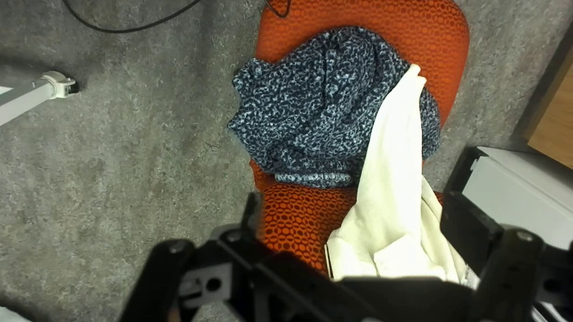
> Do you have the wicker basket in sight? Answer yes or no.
no
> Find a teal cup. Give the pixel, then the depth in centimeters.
I'd need a view that shows the teal cup, and this one doesn't.
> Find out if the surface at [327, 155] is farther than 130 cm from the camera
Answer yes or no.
no
